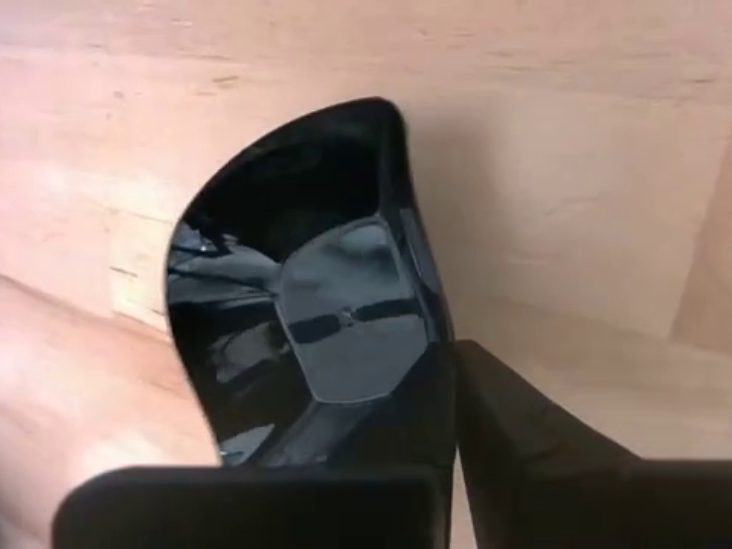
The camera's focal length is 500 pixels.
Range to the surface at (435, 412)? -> 71 mm
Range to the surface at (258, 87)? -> 137 mm
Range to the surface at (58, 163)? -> 190 mm
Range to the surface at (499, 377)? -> 83 mm
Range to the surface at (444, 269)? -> 118 mm
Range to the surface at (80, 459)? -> 223 mm
